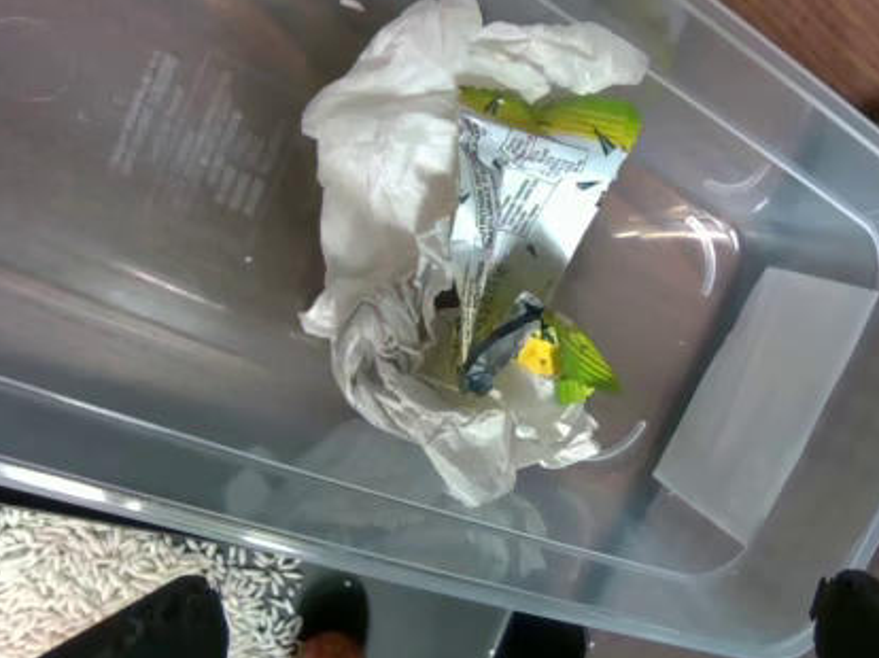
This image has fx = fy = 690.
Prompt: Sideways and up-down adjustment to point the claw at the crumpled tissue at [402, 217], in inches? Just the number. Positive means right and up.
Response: [-1, 1]

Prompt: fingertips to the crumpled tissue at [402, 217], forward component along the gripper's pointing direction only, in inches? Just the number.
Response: 4

